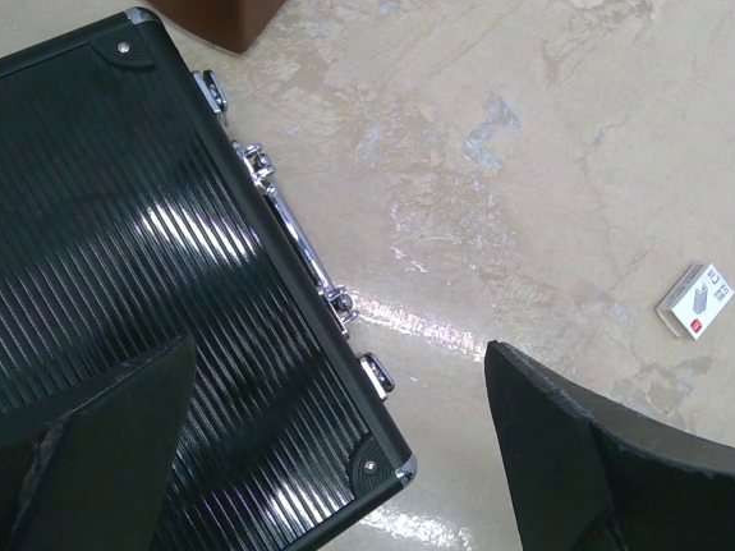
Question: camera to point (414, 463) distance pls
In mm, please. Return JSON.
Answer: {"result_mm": 269}

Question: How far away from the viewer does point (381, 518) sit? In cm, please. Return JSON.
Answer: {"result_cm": 31.8}

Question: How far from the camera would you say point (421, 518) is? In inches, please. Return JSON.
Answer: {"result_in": 12.7}

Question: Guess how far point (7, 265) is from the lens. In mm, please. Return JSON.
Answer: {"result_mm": 233}

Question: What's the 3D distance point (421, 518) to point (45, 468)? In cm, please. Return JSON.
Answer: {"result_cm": 28.9}

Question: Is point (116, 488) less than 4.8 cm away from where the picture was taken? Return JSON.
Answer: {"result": false}

